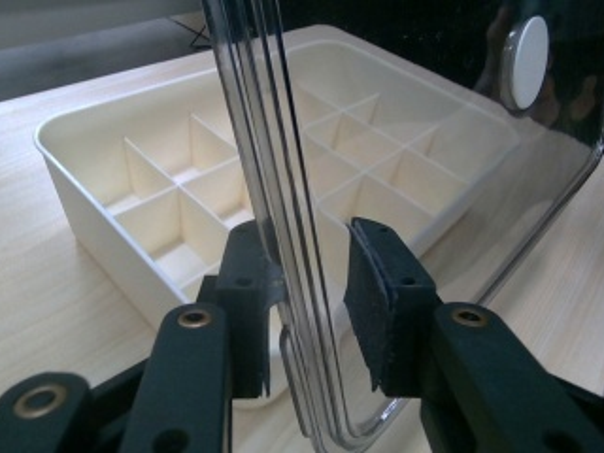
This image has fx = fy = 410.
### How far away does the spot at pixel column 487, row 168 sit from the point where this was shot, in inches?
8.8 inches

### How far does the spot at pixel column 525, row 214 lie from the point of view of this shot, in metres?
0.250 metres

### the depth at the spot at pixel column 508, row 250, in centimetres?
23.8 centimetres

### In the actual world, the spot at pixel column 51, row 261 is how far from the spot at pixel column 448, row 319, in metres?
0.255 metres

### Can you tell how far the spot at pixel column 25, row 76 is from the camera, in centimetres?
136.3 centimetres

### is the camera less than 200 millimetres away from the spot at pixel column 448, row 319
yes

